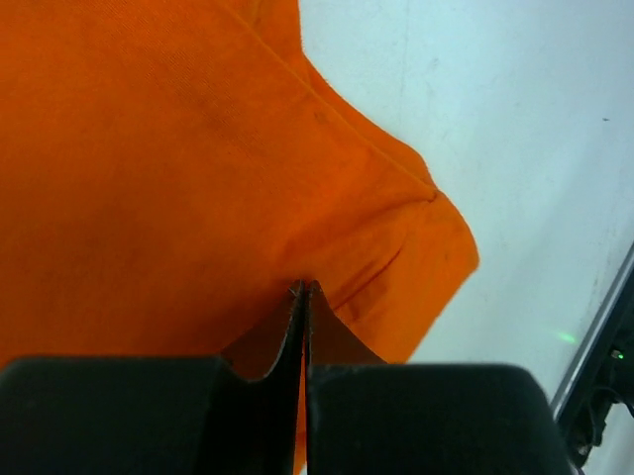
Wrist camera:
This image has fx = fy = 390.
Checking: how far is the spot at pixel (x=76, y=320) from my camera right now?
118 millimeters.
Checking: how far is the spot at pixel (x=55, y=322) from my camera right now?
115 millimeters.
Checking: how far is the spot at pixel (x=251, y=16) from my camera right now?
133 millimeters.
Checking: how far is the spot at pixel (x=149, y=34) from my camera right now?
116 millimeters.
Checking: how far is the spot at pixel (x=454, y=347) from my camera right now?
241 millimeters.
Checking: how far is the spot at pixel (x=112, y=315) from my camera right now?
122 millimeters.
